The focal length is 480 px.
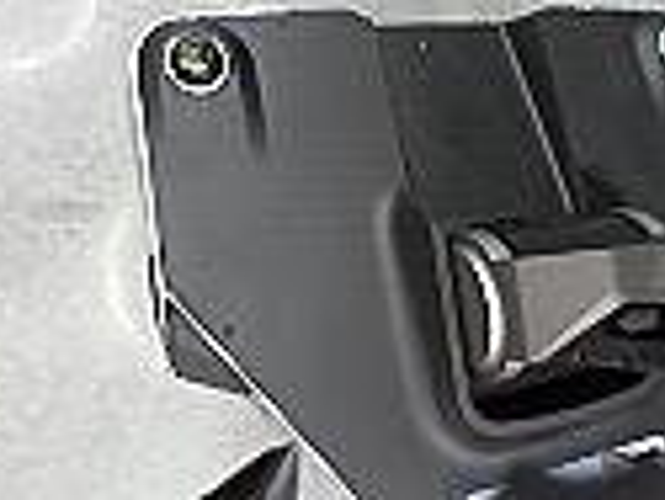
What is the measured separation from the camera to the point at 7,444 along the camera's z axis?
2.194 ft

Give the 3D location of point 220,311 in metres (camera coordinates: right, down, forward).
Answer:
(-0.090, 0.050, 0.399)

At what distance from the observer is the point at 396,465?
38.9 cm

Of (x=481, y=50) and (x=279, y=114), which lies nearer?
(x=279, y=114)

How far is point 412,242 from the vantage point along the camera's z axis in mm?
412

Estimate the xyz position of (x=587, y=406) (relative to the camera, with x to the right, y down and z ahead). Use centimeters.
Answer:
(22.2, 13.6, 40.4)

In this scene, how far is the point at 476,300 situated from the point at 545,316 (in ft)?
0.19

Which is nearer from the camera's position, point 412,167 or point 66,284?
point 412,167

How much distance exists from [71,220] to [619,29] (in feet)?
2.42

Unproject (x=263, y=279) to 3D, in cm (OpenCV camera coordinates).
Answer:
(-5.7, 2.4, 40.8)

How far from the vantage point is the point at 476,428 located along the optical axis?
387mm

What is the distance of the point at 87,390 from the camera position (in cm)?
68.2

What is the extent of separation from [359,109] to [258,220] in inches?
5.60

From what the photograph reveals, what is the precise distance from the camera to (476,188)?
0.50m

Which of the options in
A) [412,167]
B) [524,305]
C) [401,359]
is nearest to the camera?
[524,305]

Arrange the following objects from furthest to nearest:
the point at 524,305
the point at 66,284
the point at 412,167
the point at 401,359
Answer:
the point at 66,284 → the point at 412,167 → the point at 401,359 → the point at 524,305

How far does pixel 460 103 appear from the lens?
1.711 feet

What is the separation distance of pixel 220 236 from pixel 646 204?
436mm

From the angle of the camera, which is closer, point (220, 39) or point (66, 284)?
point (220, 39)

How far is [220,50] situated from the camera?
1.406 ft

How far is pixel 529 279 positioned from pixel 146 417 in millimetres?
581

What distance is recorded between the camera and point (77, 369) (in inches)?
26.78

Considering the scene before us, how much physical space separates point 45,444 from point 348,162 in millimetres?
574
